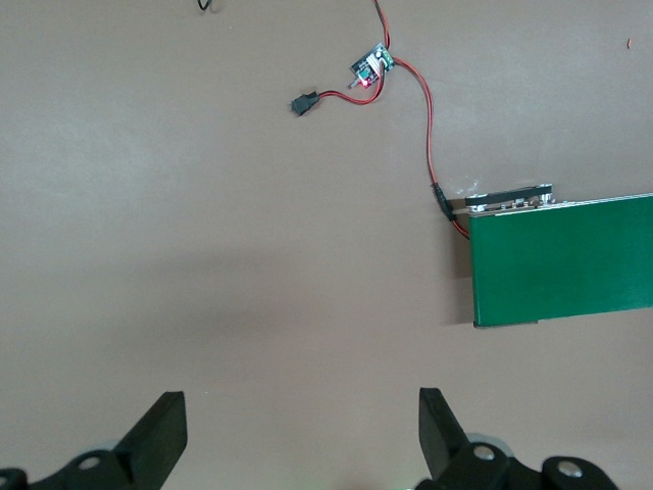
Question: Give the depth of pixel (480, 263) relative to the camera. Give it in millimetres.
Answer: ~513 mm.

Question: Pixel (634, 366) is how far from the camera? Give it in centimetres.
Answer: ~60.5 cm.

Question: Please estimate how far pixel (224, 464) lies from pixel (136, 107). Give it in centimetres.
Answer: ~57.7 cm.

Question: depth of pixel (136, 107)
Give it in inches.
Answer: ~21.6 in.

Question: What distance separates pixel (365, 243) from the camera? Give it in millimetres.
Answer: ~578 mm.

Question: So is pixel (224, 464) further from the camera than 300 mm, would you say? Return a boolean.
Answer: True

